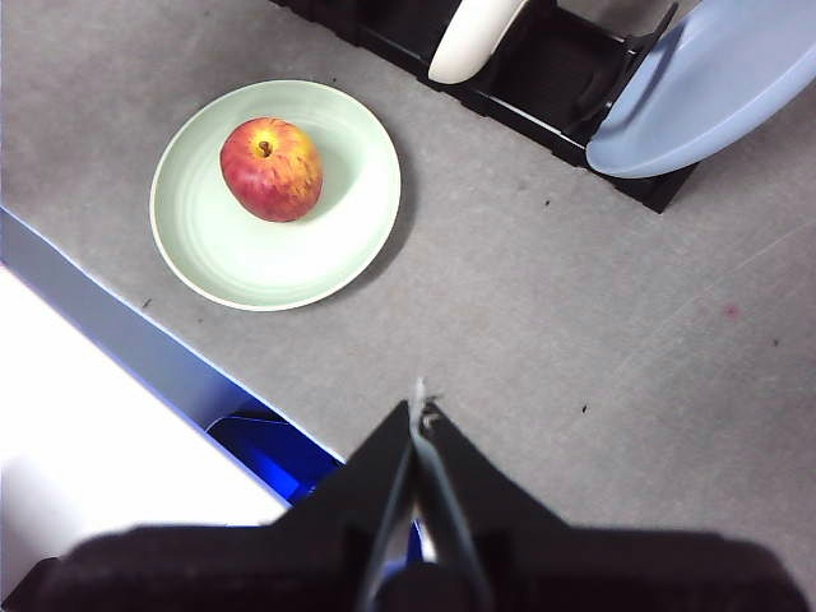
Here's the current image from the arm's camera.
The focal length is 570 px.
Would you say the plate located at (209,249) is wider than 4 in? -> Yep.
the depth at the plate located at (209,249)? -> From the viewpoint of this photo, the plate located at (209,249) is 0.462 m away.
